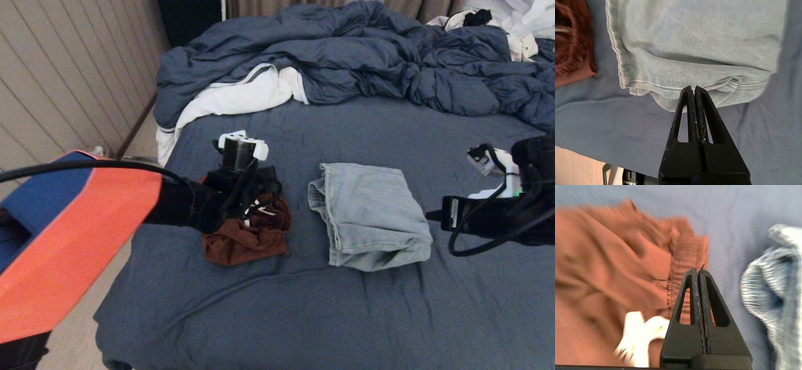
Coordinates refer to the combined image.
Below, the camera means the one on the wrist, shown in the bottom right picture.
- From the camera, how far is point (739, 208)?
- The camera is 0.240 meters from point (739, 208).
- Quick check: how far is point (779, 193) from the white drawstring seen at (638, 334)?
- They're about 0.304 meters apart.
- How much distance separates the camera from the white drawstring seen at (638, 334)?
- I'd estimate 0.142 meters.
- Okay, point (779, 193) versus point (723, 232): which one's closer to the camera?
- I'd say point (723, 232).
